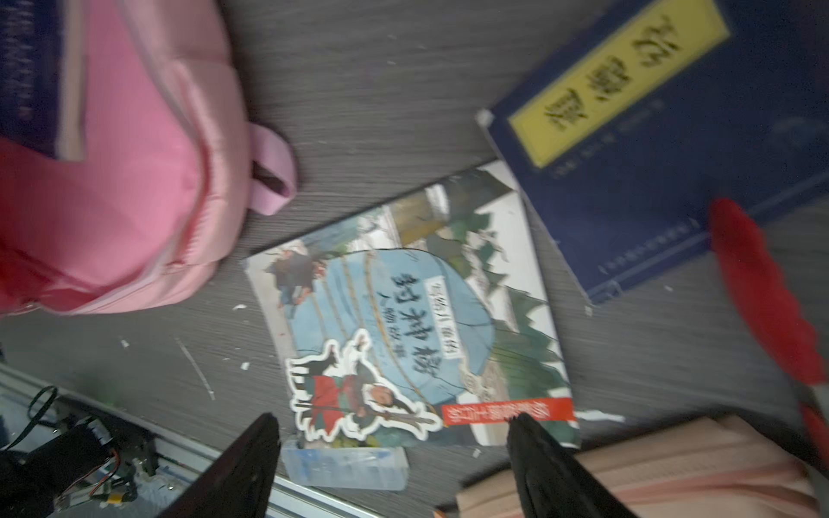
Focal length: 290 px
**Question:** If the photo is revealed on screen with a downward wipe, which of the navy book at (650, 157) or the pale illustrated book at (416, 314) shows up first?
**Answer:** the navy book

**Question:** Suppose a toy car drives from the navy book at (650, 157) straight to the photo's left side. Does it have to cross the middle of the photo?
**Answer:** yes

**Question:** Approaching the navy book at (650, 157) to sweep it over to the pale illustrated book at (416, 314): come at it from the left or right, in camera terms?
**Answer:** right

